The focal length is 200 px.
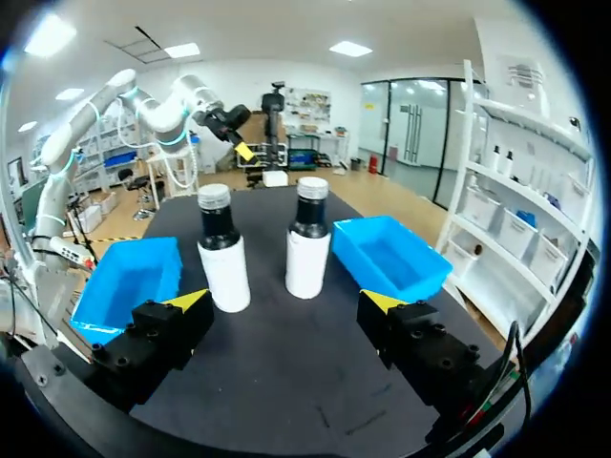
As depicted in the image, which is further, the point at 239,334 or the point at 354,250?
the point at 354,250

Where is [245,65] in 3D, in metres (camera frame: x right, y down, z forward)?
(-1.024, -3.368, 3.244)

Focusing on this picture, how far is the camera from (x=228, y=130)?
0.438 metres

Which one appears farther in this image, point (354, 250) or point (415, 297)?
point (354, 250)

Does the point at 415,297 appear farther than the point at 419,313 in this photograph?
Yes

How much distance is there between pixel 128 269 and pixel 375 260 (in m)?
0.551

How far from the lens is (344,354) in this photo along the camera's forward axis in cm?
23.7

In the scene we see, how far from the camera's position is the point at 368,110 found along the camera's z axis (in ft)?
13.760

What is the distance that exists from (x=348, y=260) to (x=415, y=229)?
2237 mm

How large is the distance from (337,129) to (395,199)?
2552 mm

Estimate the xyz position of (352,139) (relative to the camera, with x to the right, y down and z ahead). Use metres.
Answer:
(1.528, -2.169, 4.788)

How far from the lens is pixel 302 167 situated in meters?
4.074

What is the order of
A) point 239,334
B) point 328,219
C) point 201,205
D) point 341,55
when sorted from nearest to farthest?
point 201,205 → point 239,334 → point 328,219 → point 341,55

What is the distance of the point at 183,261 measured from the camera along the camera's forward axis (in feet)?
1.280

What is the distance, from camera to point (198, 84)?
441 millimetres

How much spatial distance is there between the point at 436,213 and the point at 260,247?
3.178 meters

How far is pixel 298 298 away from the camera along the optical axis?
1.094 feet

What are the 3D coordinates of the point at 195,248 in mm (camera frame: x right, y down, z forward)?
(-234, 61, 437)

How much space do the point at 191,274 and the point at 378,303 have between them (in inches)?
14.81

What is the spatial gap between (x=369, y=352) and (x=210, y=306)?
24.9 centimetres

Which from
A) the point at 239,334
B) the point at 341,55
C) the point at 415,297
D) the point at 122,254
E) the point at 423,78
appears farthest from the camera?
the point at 341,55

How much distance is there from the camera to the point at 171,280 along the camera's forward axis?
285mm

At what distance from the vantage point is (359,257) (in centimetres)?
35.7
